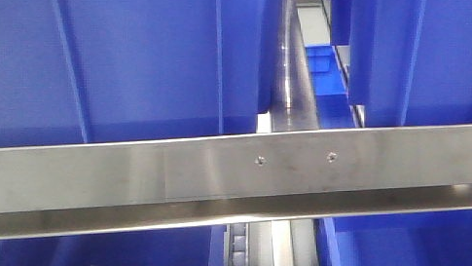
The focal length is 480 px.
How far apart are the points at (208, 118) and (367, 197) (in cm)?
17.1
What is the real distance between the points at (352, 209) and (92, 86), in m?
0.244
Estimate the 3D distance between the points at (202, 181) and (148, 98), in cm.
8.2
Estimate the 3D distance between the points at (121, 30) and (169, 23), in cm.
3.3
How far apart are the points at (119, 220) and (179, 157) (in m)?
0.104
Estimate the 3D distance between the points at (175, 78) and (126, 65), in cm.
3.5
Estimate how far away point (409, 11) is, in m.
0.330
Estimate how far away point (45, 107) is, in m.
0.349
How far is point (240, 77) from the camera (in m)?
0.355
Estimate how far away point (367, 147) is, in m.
0.381
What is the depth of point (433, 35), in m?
0.346
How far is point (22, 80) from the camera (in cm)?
33.5
